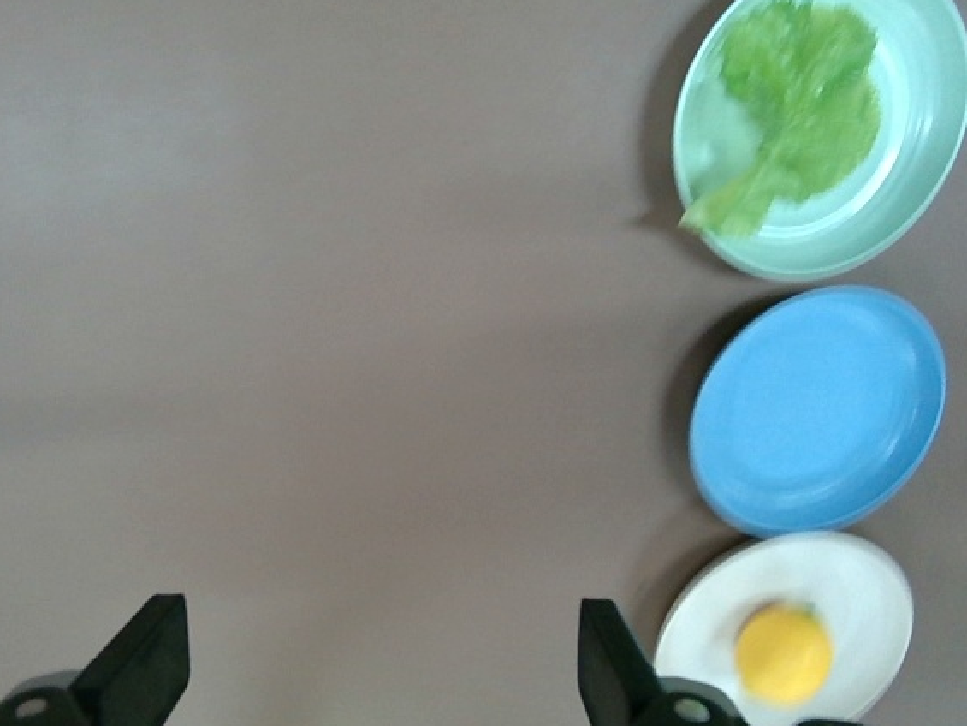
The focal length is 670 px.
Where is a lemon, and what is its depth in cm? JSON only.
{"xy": [783, 649], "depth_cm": 53.9}
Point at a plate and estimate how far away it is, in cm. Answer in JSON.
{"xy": [820, 406], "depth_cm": 51.5}
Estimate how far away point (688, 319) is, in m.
0.488
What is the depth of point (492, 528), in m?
0.531
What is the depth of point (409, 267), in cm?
45.8
